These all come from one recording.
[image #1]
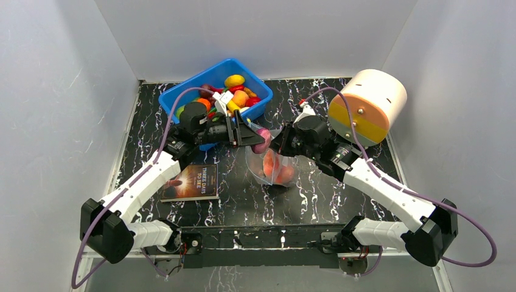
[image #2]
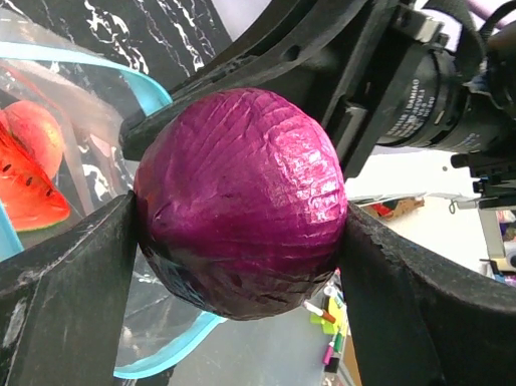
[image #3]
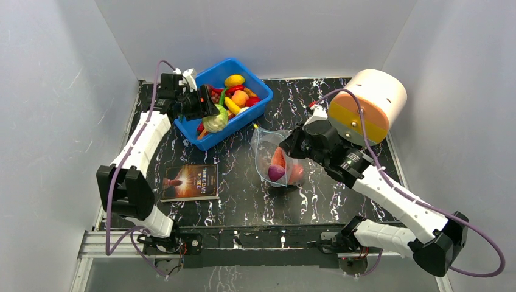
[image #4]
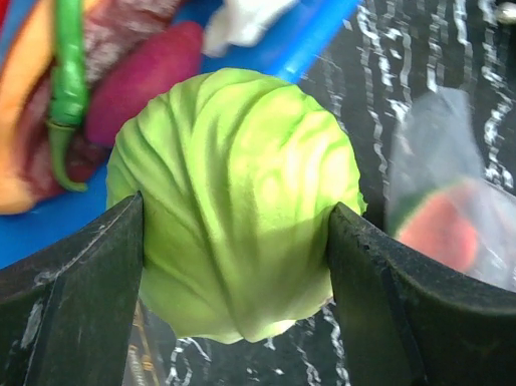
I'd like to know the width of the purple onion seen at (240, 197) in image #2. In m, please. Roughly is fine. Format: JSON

{"estimate_m": 0.06}

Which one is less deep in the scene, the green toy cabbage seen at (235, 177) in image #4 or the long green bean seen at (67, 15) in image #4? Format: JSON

{"estimate": "green toy cabbage"}

